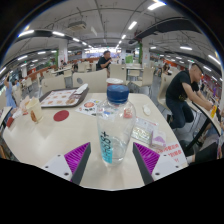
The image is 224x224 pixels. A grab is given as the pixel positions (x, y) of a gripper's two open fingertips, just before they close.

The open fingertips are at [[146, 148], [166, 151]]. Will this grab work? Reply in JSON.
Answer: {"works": false, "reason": "slips"}

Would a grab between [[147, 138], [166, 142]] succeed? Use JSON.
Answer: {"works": true}

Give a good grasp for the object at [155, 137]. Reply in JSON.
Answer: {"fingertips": [[147, 131], [167, 137]]}

